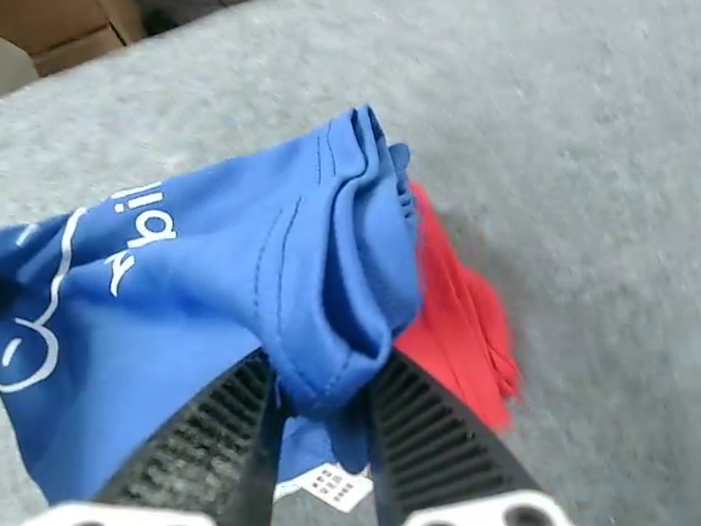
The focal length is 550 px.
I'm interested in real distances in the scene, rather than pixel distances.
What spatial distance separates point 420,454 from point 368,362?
2.7 centimetres

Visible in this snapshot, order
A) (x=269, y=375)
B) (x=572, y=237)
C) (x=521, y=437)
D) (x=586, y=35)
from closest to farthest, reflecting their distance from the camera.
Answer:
1. (x=269, y=375)
2. (x=521, y=437)
3. (x=572, y=237)
4. (x=586, y=35)

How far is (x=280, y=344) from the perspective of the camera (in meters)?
0.123

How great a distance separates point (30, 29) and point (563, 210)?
94.6 cm

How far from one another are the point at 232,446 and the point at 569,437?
0.764 ft

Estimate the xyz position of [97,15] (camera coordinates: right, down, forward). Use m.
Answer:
(-0.426, -0.418, 0.937)

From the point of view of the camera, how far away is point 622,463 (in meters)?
0.273

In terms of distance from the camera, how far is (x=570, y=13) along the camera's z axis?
36.7 cm

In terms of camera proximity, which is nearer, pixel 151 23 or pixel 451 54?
pixel 451 54

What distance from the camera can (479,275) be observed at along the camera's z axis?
1.026ft

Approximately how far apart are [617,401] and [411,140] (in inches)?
7.50

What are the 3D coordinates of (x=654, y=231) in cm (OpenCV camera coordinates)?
(17.2, -1.8, 31.4)

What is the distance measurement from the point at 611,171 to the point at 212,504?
0.315m

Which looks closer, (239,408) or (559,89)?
(239,408)

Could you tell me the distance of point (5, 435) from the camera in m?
0.312

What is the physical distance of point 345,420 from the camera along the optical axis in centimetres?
12.5

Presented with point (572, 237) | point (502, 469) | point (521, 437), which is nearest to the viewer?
point (502, 469)

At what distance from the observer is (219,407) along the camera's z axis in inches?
4.07

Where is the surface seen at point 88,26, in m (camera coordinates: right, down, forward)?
(-0.447, -0.404, 0.948)

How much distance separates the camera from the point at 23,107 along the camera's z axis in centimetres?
39.7

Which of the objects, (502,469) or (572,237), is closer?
(502,469)

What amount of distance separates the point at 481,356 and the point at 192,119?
0.249m

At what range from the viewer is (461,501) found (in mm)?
84
